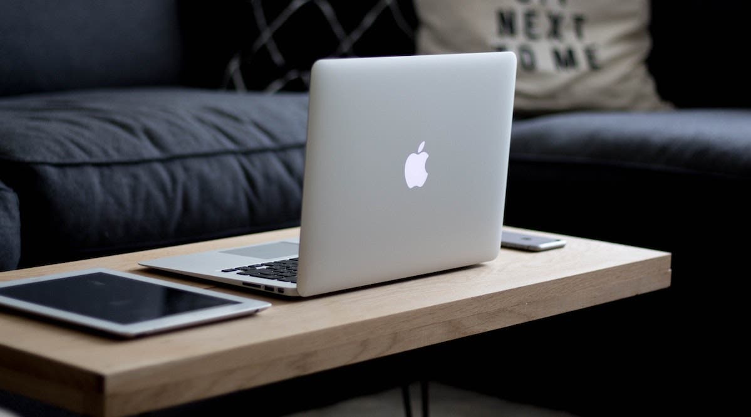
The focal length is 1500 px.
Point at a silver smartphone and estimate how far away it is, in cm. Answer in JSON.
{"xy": [529, 242], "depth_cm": 164.8}
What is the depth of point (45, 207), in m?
1.784
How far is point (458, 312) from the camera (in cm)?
138.3
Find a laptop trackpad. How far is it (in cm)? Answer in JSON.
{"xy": [267, 250], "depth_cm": 156.1}
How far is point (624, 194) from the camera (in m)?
2.085
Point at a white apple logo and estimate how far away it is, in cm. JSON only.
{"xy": [416, 167], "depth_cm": 141.0}
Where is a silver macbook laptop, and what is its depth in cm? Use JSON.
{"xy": [386, 178], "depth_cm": 138.0}
